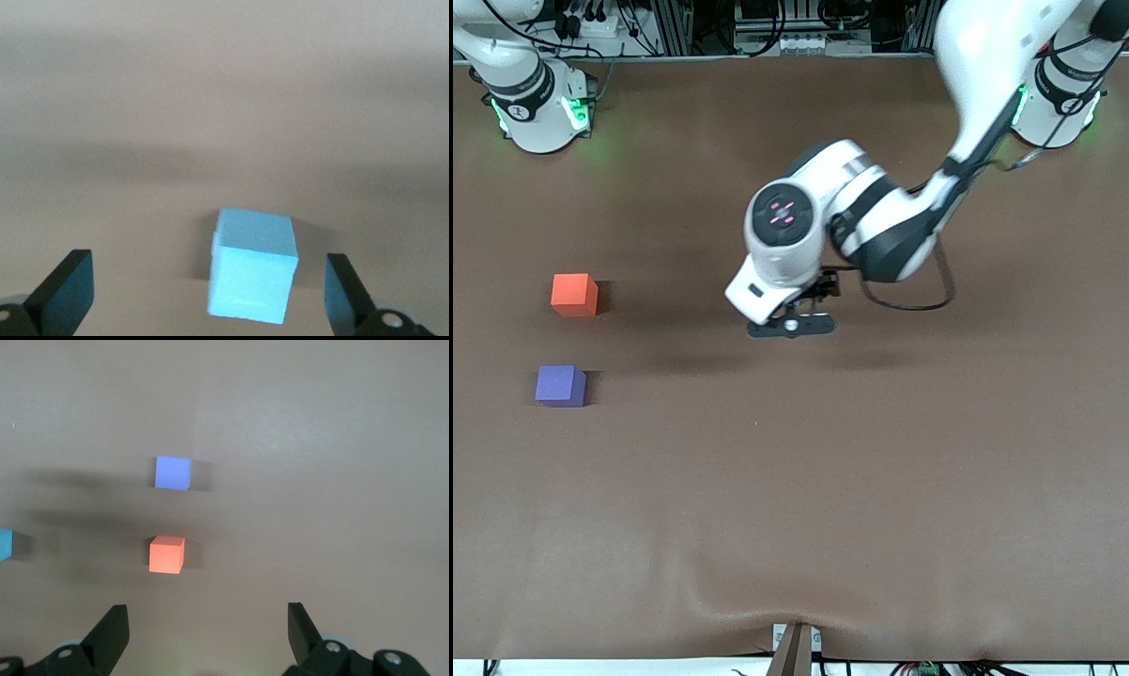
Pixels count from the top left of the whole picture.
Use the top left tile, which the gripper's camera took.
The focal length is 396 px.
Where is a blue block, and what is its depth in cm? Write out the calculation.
Position in the image: (254, 278)
Opposite edges: (246, 318), (260, 212)
Apparent size = √((260 - 246)² + (318 - 212)²) = 107 px
Real size ≈ 7.7 cm
Depth = focal length × real size / apparent size = 396 × 7.7 / 107 = 28.5 cm
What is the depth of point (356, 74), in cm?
28.1
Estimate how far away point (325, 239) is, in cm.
32.0
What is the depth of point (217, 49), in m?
0.28
